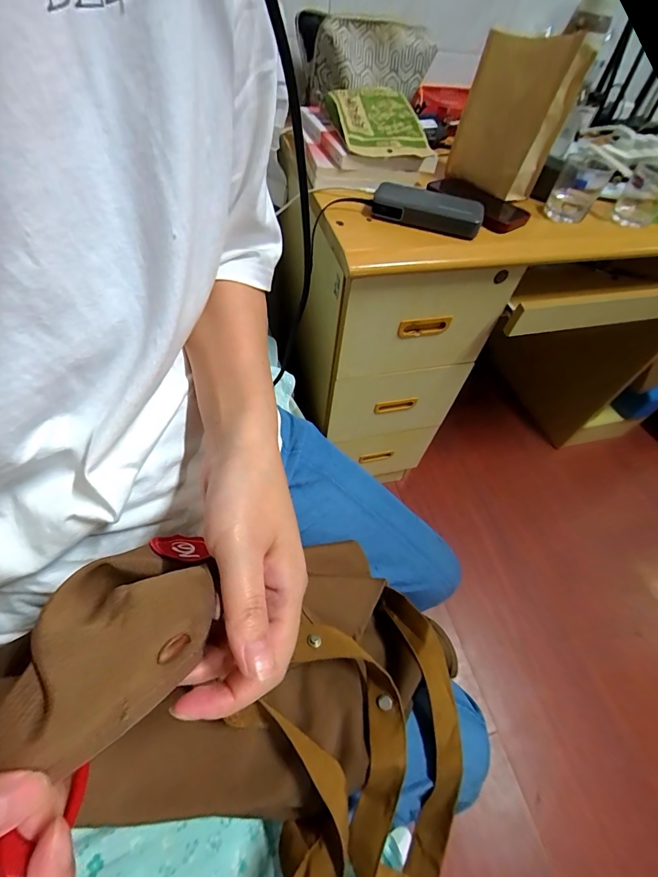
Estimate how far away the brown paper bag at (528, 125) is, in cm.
62.2
